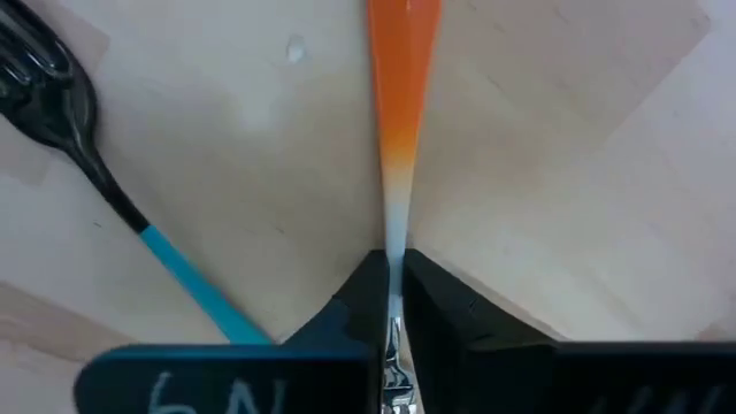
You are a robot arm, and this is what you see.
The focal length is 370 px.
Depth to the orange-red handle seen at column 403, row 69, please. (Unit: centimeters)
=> Approximately 7.7 cm.
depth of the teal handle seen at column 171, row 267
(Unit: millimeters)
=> Approximately 89 mm.
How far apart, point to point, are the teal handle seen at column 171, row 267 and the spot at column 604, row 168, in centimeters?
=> Approximately 10.7 cm.
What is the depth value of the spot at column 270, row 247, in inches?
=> Approximately 3.5 in.
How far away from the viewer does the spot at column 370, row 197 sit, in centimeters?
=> Approximately 8.7 cm.
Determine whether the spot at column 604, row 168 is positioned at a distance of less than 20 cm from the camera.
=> Yep.
